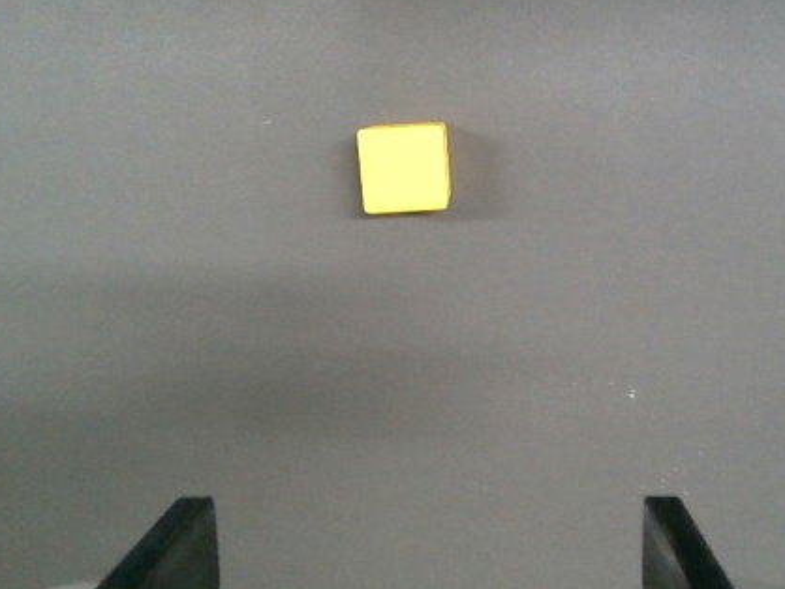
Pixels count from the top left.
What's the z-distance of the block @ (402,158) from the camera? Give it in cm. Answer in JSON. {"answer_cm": 42.8}
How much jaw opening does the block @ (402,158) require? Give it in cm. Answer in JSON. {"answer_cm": 5.1}
